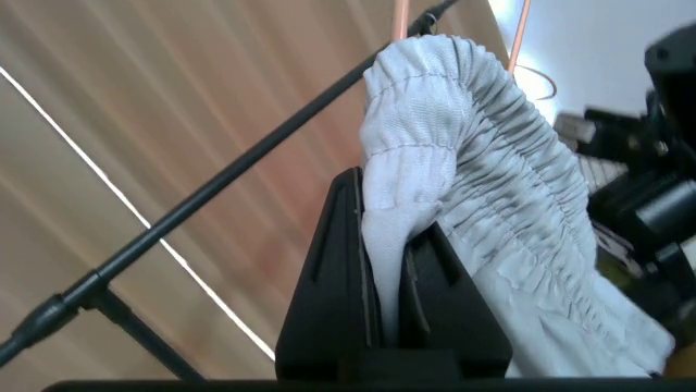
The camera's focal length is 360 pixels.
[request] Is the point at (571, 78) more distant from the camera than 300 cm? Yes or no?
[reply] no
